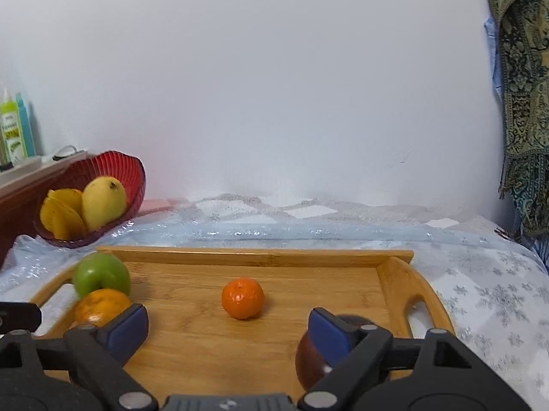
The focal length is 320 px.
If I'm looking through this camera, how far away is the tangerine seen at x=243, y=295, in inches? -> 10.2 inches.
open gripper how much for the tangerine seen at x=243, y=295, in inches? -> 1.5 inches.
